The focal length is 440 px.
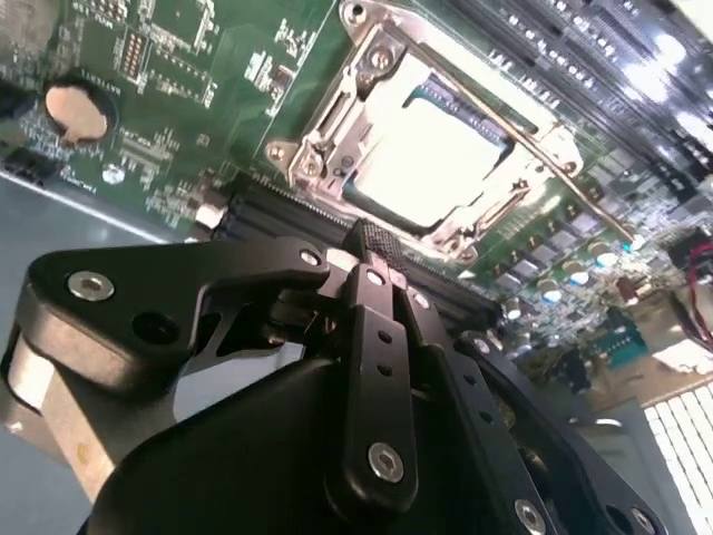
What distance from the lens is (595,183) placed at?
16.8cm

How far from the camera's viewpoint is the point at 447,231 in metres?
0.180

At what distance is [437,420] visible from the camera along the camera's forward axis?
0.084 metres

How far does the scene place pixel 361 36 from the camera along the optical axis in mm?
134

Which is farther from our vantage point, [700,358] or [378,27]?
[700,358]

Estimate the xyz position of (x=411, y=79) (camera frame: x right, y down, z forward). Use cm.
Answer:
(1.7, -5.9, 13.7)

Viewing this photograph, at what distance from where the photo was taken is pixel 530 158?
15.6 cm

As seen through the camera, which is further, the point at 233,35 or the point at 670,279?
the point at 670,279

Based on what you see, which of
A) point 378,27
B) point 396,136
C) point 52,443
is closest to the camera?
point 52,443

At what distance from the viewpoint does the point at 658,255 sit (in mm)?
193

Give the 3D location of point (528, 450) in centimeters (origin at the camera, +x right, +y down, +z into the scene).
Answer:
(3.8, 4.0, 9.6)

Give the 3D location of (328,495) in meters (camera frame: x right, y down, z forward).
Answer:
(-0.004, 0.032, 0.061)

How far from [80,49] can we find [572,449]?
0.593 ft

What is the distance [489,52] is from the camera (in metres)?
0.135

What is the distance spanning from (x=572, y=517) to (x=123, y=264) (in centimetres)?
9.3

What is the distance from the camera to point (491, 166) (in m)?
0.158

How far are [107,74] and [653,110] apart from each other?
18.3 centimetres

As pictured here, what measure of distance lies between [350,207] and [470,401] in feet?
0.358

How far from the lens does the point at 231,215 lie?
0.172 m

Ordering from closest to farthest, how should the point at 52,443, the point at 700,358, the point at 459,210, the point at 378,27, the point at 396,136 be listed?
the point at 52,443 < the point at 378,27 < the point at 396,136 < the point at 459,210 < the point at 700,358

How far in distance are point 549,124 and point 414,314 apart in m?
0.087

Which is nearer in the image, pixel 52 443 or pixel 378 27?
pixel 52 443

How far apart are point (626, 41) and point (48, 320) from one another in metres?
0.160
